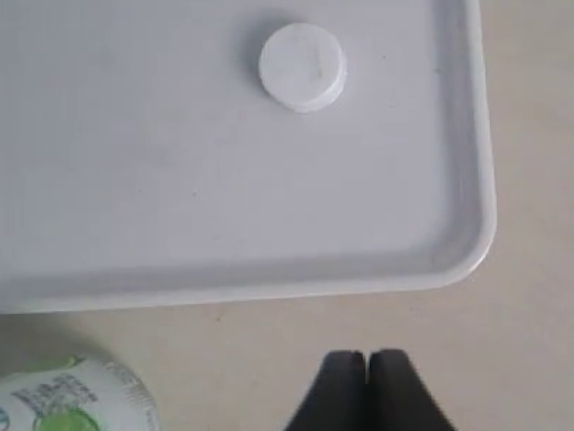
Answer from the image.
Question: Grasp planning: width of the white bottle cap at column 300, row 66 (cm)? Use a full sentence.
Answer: A grasp on the white bottle cap at column 300, row 66 requires a jaw opening of about 4.2cm.

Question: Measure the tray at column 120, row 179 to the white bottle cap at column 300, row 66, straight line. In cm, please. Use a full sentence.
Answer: The distance from the tray at column 120, row 179 to the white bottle cap at column 300, row 66 is 10.4cm.

